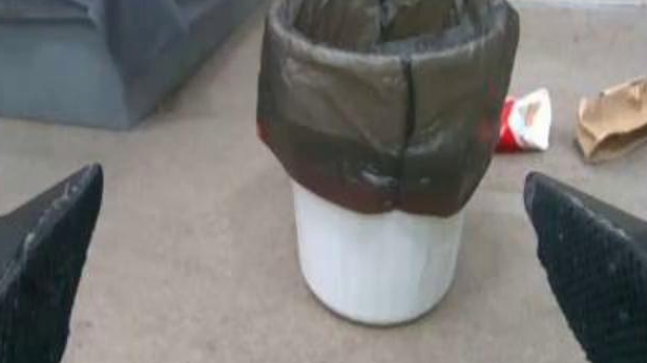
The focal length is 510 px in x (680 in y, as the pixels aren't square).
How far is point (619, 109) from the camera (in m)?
0.846
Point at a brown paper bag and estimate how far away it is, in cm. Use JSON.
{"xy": [627, 114], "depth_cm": 84.2}
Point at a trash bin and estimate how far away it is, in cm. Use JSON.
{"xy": [383, 142], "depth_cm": 48.4}
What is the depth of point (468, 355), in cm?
56.0
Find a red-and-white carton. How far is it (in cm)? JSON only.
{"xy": [524, 119], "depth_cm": 85.4}
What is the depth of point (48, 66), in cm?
103.9
